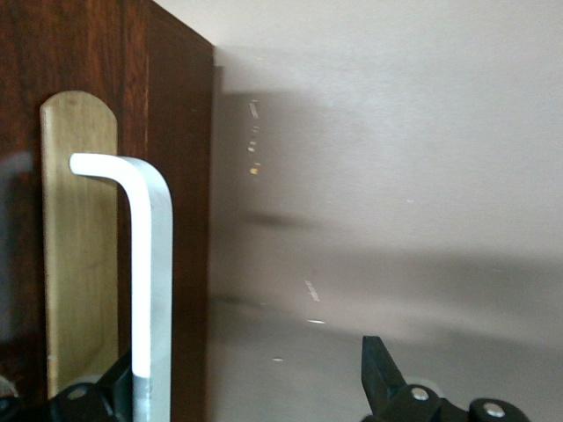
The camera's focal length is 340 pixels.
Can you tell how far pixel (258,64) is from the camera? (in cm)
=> 25.0
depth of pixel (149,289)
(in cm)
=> 11.7
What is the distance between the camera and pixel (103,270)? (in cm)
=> 15.0
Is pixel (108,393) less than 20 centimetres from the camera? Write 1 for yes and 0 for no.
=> 1
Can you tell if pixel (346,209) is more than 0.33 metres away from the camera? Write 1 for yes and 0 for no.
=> 0
